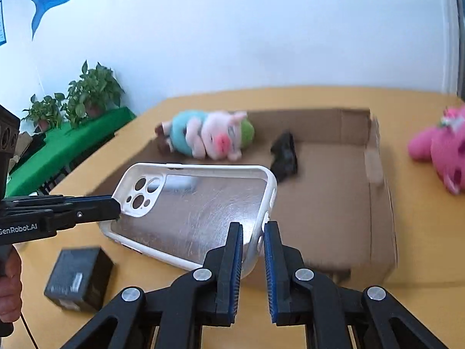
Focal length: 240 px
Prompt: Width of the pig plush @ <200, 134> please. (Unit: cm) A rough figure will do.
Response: About 10 centimeters

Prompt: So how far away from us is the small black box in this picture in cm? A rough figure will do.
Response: About 23 centimeters

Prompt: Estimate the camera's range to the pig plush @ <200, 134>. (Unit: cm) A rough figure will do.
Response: About 47 centimeters

